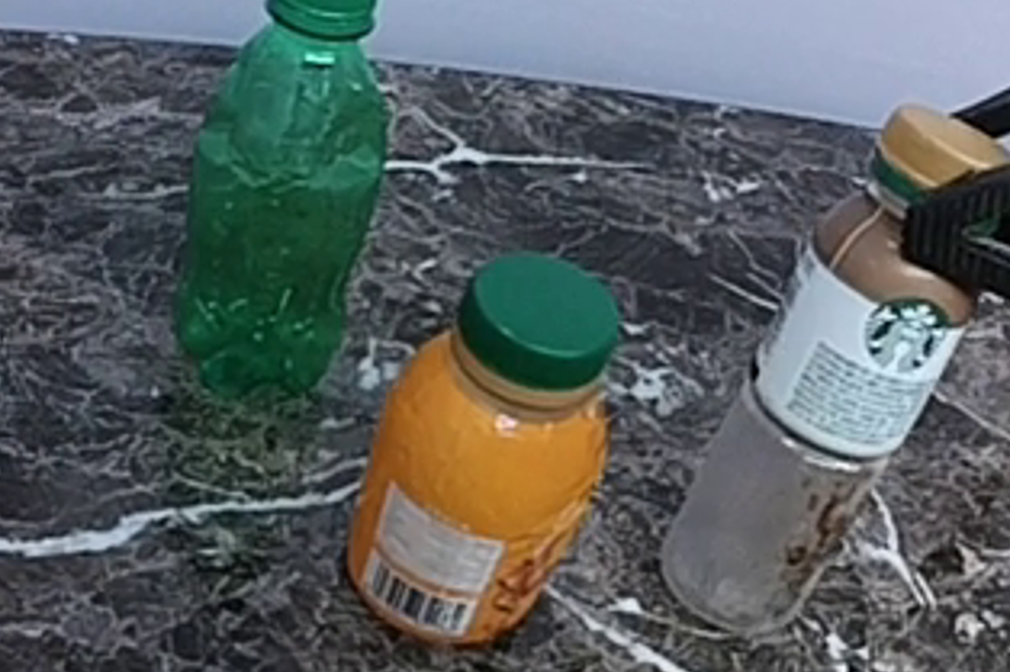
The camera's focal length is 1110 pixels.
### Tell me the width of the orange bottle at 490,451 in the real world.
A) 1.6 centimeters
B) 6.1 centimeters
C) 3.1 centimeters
B

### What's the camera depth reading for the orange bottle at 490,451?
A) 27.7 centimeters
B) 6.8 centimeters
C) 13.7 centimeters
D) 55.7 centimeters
A

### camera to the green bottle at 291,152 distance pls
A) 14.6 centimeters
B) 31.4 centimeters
B

